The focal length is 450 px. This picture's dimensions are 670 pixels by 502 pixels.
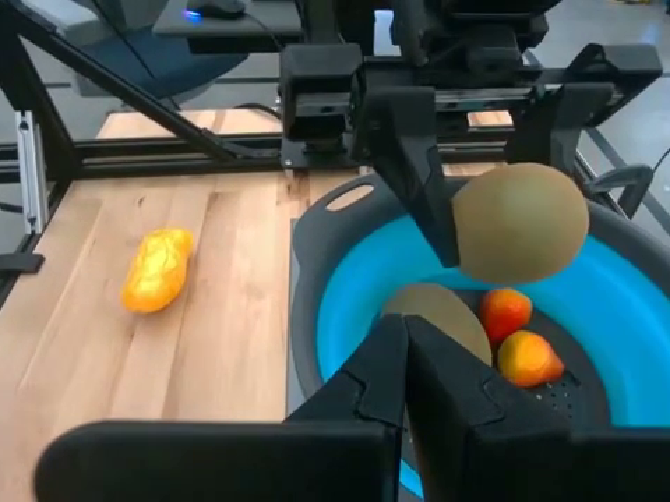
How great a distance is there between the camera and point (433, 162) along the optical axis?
7.77 inches

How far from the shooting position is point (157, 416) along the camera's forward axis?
0.414m

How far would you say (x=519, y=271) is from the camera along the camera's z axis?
0.183m

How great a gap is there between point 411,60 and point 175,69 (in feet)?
5.157

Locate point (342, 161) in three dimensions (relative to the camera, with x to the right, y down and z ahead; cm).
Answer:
(1.2, -12.9, 65.2)

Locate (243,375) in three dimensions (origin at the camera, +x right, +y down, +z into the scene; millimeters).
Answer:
(-87, 120, 440)

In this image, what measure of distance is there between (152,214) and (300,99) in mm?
462

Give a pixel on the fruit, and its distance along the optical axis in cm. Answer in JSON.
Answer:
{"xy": [518, 221], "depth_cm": 17.3}

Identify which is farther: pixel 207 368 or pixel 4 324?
pixel 4 324

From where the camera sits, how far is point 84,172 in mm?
655

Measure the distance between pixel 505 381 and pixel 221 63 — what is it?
69.92 inches

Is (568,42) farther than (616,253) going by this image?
Yes

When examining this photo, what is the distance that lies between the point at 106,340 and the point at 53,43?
0.343 m

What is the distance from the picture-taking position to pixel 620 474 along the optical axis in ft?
0.106

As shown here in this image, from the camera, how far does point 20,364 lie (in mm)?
456

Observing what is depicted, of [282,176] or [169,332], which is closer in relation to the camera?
[169,332]

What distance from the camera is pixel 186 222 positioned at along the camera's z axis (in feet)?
1.949

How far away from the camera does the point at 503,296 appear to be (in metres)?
0.273
